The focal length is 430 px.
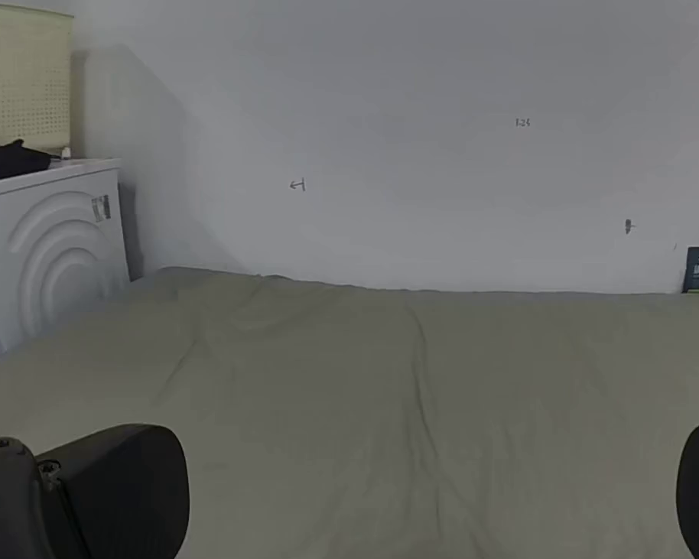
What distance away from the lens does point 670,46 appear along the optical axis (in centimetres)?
86.7

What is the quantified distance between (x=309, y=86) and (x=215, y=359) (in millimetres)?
792

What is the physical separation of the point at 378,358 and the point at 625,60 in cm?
102.6

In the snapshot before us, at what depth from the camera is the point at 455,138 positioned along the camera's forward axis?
3.657 feet

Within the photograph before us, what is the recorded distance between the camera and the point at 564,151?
1053mm

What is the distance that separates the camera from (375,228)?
49.16 inches

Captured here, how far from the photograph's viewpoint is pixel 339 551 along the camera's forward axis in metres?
0.425

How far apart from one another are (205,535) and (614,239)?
120.8cm

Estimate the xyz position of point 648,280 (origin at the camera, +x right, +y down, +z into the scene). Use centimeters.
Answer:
(89.5, 2.9, 110.4)

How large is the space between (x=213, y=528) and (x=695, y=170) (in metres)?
1.407

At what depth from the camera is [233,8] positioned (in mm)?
1140

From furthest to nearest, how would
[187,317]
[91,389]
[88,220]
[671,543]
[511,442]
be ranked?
[88,220] > [187,317] > [91,389] > [511,442] > [671,543]

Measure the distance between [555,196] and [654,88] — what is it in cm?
44.2

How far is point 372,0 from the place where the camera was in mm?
1042

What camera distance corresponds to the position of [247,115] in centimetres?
123.6

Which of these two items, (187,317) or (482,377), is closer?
(482,377)

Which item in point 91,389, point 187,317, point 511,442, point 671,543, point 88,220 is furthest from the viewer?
point 88,220

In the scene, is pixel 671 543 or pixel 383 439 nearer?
pixel 671 543

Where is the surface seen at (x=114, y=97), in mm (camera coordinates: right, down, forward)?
(-864, -598, 1333)

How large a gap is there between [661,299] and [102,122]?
1897 millimetres

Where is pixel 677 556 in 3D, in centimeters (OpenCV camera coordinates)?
(33.2, 32.7, 32.5)

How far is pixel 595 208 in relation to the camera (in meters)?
1.080

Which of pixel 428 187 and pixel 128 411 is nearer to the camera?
pixel 128 411
